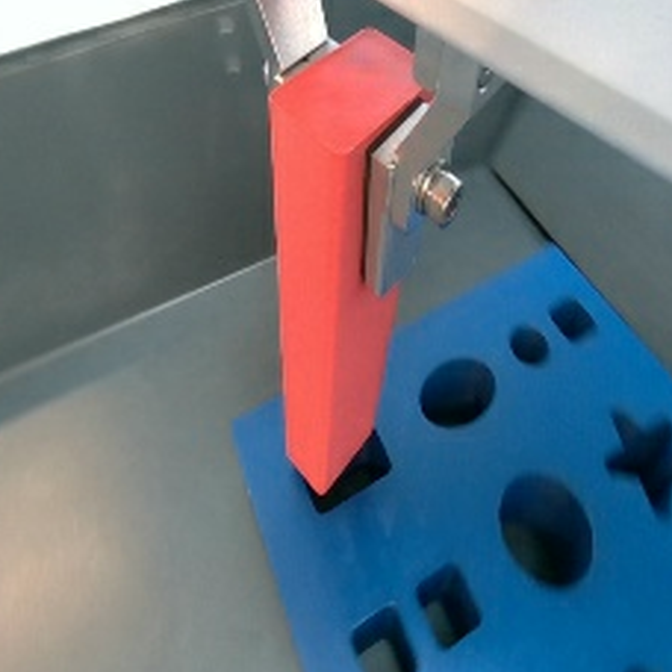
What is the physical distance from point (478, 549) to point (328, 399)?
0.336 feet

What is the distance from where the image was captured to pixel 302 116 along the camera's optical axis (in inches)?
4.31

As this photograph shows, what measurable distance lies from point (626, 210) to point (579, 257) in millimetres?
40

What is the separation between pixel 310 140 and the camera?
0.108 metres

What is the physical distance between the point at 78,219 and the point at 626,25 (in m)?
0.324

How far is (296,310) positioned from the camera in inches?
5.90

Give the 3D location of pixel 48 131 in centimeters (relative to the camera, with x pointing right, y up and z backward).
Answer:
(-17.7, 9.5, -27.5)

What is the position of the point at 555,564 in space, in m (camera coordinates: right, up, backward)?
(0.118, -0.092, -0.250)

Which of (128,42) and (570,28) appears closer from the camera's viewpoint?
(570,28)

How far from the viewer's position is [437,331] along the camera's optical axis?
0.275 m

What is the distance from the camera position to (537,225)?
0.388 metres

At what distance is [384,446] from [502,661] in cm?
8.7

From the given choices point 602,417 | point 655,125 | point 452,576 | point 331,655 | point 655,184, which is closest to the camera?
point 655,125

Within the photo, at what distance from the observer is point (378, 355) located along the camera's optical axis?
7.04 inches

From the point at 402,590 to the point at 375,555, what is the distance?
0.016 m

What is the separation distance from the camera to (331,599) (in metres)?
0.205

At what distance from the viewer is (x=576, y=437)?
0.788 ft

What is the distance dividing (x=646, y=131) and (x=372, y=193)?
0.063 metres

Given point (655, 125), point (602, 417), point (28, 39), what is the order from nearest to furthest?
point (655, 125), point (602, 417), point (28, 39)

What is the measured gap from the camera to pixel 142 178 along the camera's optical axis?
1.019 ft

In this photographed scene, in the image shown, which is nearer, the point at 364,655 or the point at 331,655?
the point at 331,655

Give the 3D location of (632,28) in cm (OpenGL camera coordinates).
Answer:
(3.9, 3.1, -6.1)

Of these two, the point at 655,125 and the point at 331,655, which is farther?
the point at 331,655
